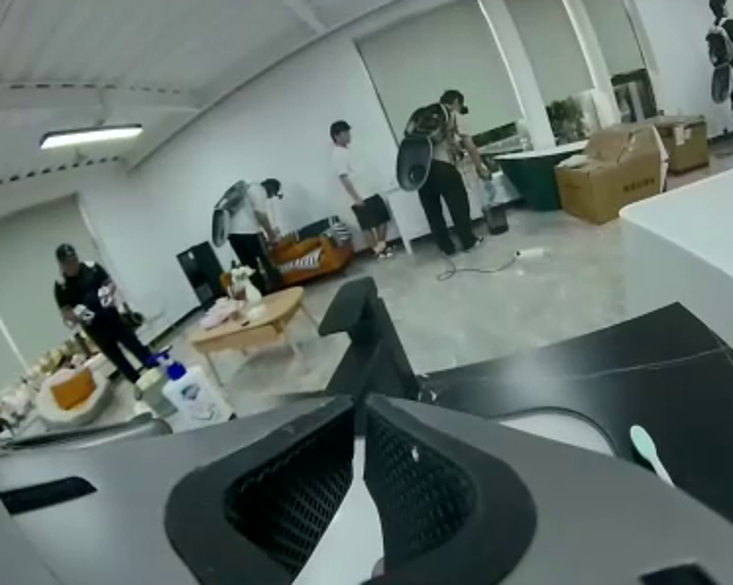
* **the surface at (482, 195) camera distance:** 2.7 meters
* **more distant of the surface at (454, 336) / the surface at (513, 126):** the surface at (513, 126)
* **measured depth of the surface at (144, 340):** 3.5 meters
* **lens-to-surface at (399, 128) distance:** 3.1 meters
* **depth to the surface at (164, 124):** 3.2 meters
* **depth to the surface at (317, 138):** 3.2 meters
